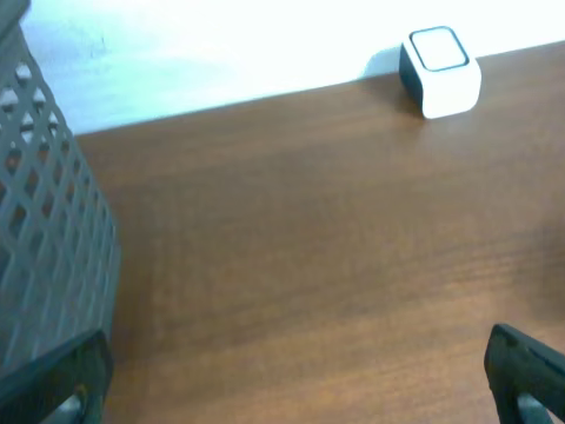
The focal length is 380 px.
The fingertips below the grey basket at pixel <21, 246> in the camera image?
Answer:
yes
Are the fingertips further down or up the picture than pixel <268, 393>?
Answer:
up
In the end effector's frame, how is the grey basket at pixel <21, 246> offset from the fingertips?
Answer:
left: 18.2 cm, down: 5.7 cm and forward: 14.1 cm
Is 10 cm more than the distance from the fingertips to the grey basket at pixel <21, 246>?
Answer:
no
